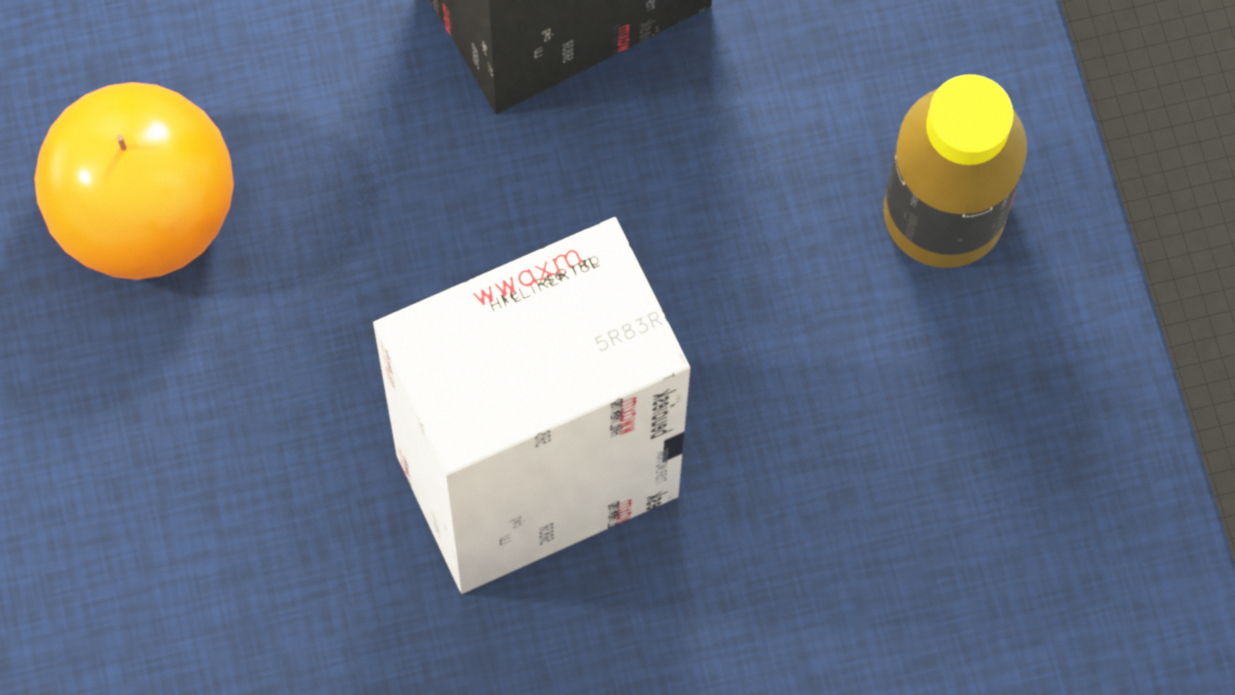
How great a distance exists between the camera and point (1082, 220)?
1.37 m

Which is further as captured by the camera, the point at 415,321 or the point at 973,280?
the point at 973,280

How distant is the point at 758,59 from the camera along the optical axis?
1.39m

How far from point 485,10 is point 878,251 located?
18.8 centimetres

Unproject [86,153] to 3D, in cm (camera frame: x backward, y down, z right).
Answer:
(-130.7, -7.2, -19.7)

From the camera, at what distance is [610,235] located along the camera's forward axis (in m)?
1.20

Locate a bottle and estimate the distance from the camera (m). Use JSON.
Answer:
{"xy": [954, 173], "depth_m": 1.292}

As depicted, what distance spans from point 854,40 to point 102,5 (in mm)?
299

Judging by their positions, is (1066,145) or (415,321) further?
(1066,145)

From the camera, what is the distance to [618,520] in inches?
52.32

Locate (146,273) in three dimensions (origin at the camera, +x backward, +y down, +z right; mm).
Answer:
(-1330, -28, -178)

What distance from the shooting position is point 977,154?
50.35 inches

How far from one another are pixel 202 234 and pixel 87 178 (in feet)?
0.16

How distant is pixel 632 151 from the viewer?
138.1 centimetres

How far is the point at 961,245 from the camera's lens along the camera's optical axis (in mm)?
1344

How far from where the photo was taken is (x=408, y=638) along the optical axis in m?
1.32

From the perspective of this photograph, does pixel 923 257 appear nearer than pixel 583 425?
No

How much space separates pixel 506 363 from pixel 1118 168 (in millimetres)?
1092
